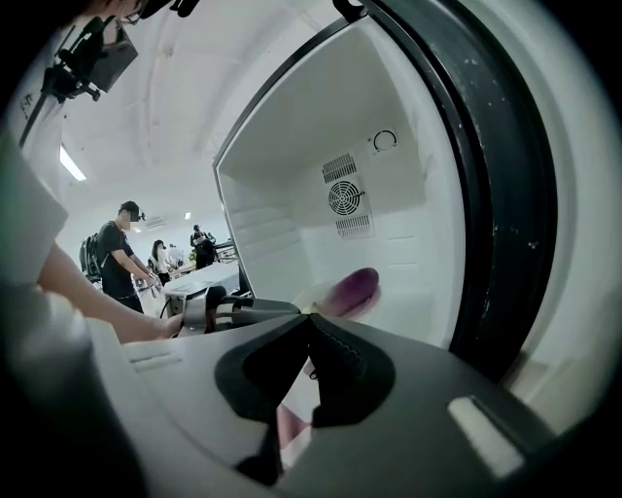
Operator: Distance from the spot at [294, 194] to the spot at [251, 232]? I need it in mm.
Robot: About 179 mm.
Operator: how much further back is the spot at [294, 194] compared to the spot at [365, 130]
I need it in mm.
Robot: About 181 mm.
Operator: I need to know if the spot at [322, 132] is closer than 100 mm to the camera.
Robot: Nope.
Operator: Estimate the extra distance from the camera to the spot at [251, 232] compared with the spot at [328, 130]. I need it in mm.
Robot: About 102 mm.
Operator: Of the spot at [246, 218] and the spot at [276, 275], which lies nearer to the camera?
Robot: The spot at [246, 218].
